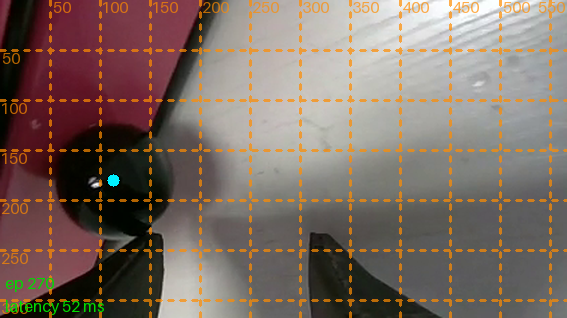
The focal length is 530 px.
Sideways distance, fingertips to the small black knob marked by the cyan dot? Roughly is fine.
Left by 27 millimeters.
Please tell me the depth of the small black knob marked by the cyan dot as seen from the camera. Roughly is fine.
123 millimeters.
